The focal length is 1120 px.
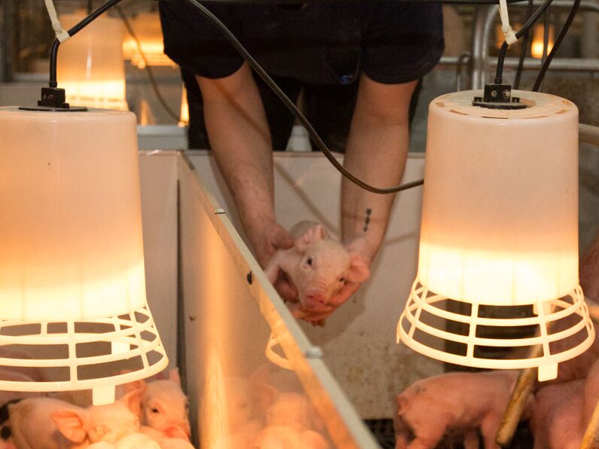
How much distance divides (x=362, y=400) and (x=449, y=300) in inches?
19.6

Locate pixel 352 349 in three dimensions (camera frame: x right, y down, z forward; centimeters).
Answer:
(12, 28, 254)

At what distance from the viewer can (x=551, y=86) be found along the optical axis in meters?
2.74

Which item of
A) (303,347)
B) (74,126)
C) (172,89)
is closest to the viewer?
(303,347)

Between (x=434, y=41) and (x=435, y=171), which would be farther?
(x=434, y=41)

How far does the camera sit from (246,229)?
222cm

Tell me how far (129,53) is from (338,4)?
15.0 feet

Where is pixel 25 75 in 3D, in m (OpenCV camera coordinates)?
(-1.38, -0.76, 5.95)

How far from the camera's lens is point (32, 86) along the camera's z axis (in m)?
4.94

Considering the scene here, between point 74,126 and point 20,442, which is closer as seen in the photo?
point 74,126

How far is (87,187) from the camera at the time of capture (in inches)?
52.3

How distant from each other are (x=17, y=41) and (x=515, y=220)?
5910 mm

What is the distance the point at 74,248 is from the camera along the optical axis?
1.33 meters

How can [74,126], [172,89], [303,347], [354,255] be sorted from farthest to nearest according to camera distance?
1. [172,89]
2. [354,255]
3. [74,126]
4. [303,347]

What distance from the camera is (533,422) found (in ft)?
7.07

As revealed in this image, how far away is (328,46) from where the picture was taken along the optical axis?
7.14ft

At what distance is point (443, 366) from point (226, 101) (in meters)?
0.87

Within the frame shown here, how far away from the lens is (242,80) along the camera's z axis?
2202 mm

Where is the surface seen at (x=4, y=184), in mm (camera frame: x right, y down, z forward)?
(-331, -44, 1320)

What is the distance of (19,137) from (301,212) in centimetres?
124

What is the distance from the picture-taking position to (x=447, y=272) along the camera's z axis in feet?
4.45

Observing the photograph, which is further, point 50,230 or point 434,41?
point 434,41

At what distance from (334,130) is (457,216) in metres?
1.29
